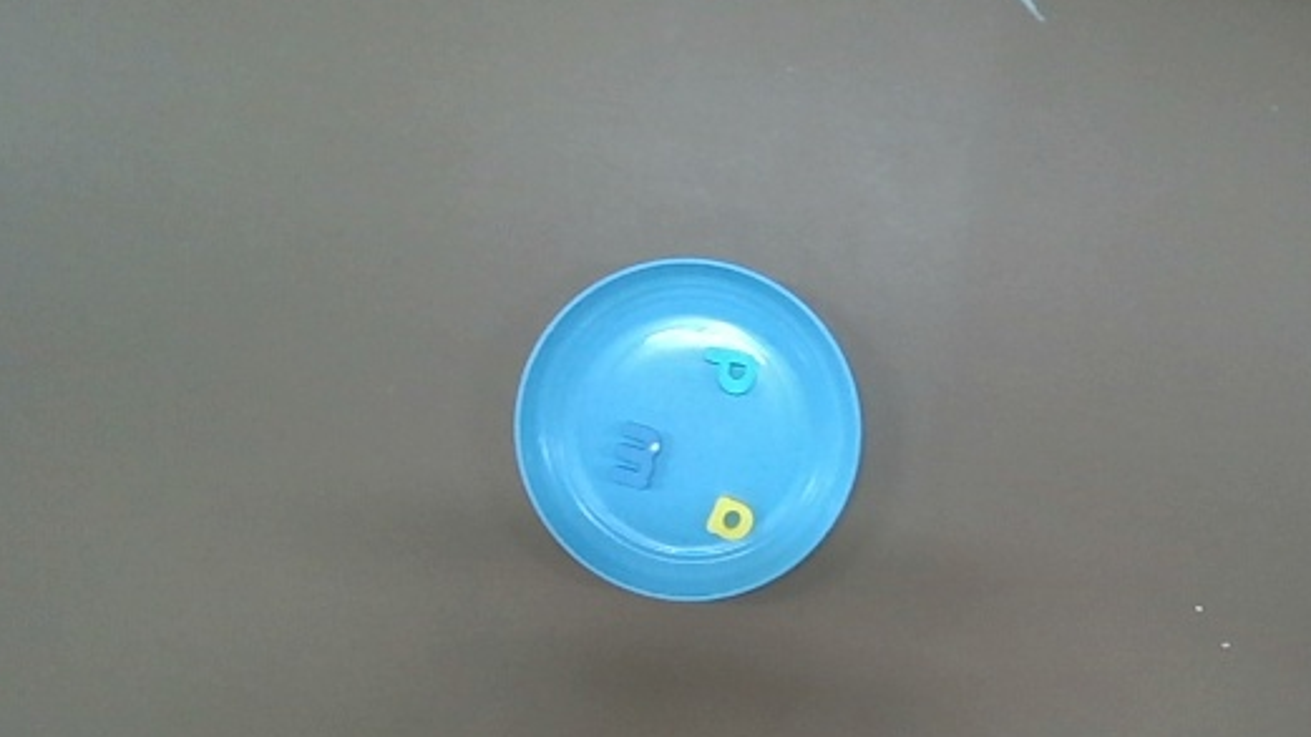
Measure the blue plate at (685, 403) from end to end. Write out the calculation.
True size ≈ 19.6 cm
Edges: (517, 430), (859, 430)
Size in the image = 859 − 517 = 342 px
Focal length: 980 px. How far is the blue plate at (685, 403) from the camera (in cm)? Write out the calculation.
Depth = focal length × true size / size in the image = 980 × 19.6 / 342 = 56.2 cm
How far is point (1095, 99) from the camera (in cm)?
56.4
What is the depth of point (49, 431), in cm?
56.9
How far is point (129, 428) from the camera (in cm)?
57.1
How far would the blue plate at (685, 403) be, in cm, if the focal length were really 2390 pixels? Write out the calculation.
Depth = focal length × true size / size in the image = 2390 × 19.6 / 342 = 137.0 cm
